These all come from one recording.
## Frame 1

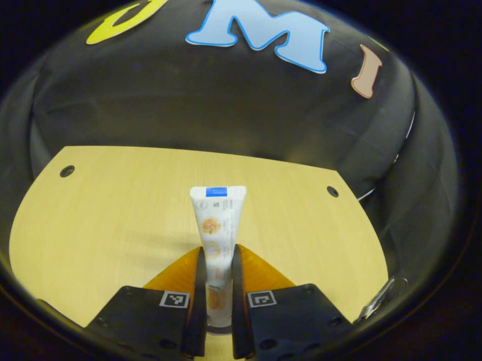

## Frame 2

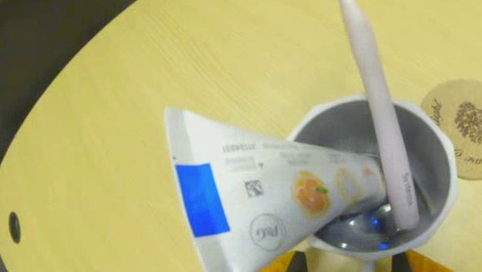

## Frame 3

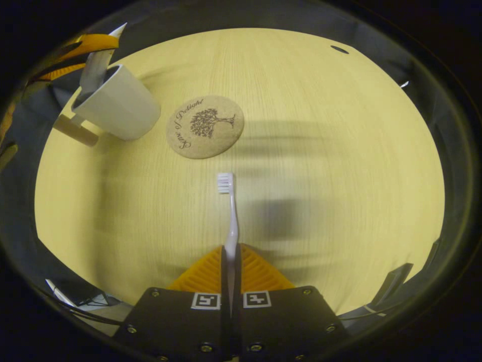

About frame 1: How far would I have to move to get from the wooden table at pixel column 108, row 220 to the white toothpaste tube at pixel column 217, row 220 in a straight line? About 30.2 centimeters.
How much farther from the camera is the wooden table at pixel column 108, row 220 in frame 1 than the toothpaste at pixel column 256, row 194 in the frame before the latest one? 16.9 centimeters.
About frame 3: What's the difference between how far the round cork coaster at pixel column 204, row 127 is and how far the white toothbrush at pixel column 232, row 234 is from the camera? About 3.6 centimeters.
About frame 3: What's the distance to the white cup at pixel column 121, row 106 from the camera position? About 13.7 centimeters.
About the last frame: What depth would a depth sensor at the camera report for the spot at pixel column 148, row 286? About 15.5 centimeters.
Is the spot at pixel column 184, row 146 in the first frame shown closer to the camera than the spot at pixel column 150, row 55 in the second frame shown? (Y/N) N.
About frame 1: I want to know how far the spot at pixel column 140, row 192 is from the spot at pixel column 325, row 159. About 72.1 centimeters.
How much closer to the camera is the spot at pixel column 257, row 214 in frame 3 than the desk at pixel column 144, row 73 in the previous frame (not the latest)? 22.4 centimeters.
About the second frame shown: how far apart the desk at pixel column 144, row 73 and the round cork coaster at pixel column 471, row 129 About 40.0 centimeters.
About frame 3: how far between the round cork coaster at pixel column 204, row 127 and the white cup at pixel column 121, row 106 About 10.9 centimeters.
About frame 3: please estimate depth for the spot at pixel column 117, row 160 About 19.9 centimeters.
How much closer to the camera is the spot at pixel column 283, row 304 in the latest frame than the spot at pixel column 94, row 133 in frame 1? 33.7 centimeters.
